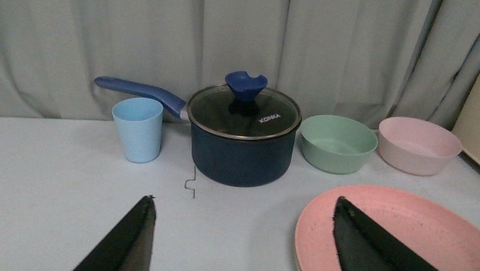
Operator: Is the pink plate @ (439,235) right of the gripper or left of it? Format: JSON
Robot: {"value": "right"}
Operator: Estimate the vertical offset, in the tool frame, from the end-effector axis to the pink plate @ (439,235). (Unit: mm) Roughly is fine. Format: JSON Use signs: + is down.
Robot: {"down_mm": 251}
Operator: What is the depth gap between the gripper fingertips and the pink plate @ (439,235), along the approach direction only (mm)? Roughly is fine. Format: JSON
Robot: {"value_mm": 213}
